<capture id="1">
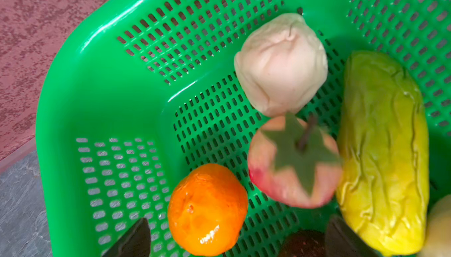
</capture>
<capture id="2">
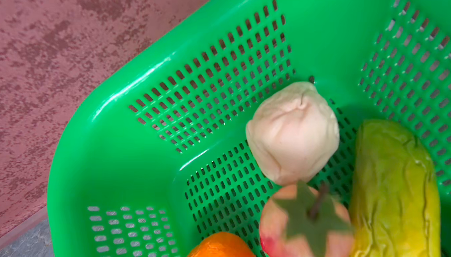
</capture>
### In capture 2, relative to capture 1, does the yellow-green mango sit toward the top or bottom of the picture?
bottom

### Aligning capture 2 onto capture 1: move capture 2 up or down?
up

